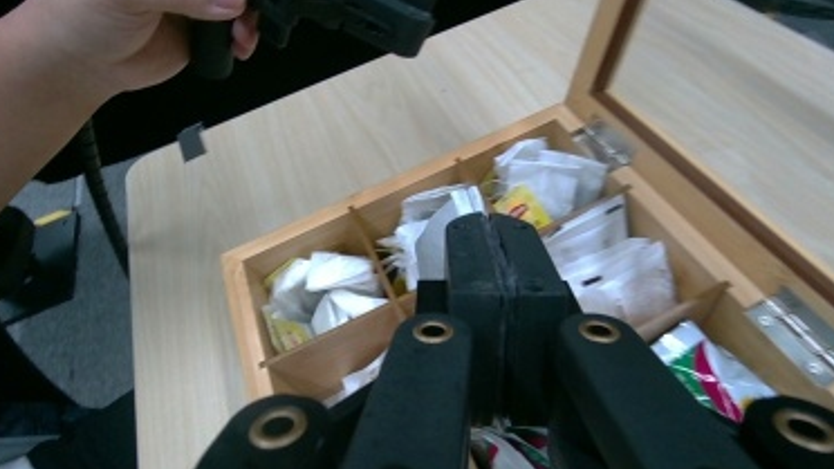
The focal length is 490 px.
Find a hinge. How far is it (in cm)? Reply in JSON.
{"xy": [819, 348], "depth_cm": 19.9}
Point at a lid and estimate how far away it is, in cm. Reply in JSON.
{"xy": [781, 124], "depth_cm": 37.0}
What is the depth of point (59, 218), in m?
1.34
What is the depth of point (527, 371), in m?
0.08
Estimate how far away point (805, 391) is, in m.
0.20
